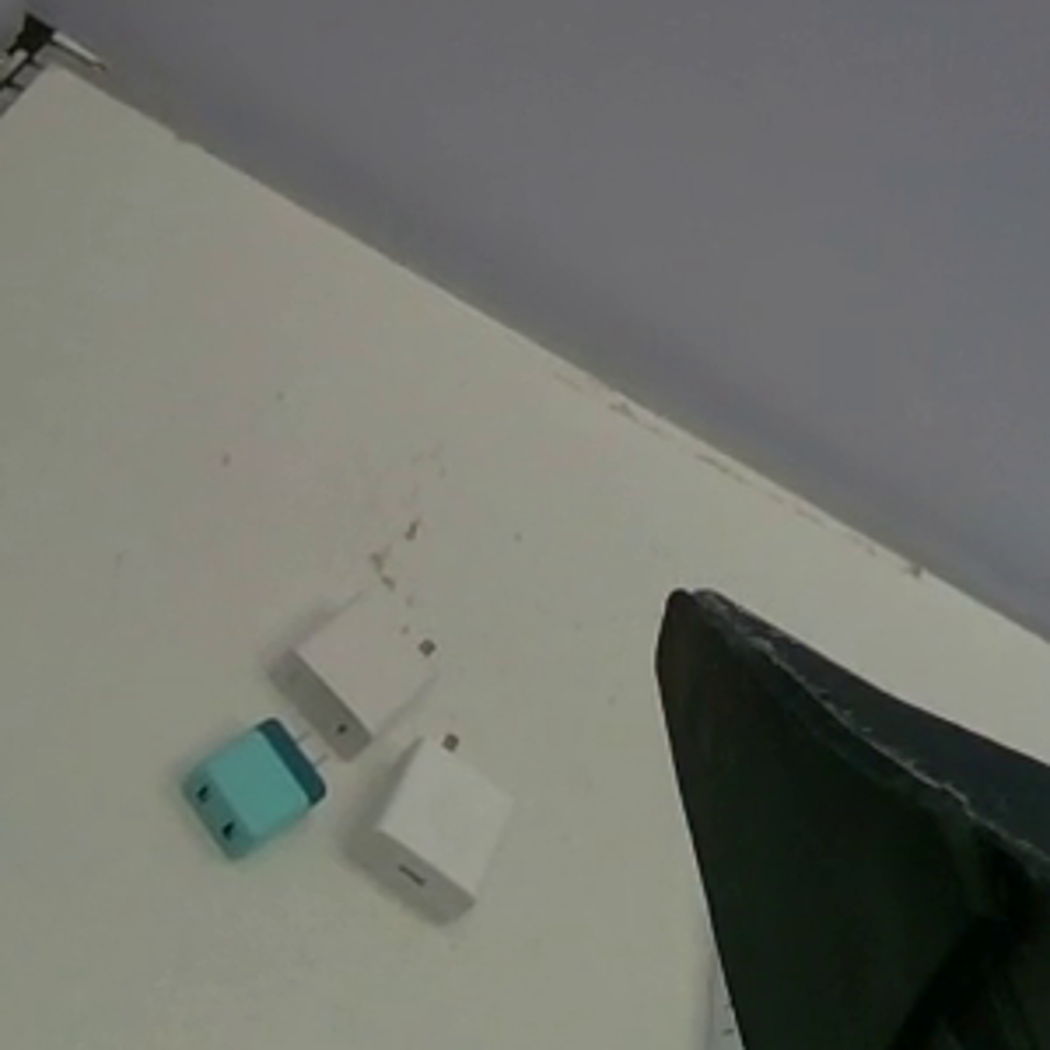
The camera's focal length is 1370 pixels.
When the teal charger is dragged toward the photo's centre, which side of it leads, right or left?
right

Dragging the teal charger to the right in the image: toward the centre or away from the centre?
toward the centre

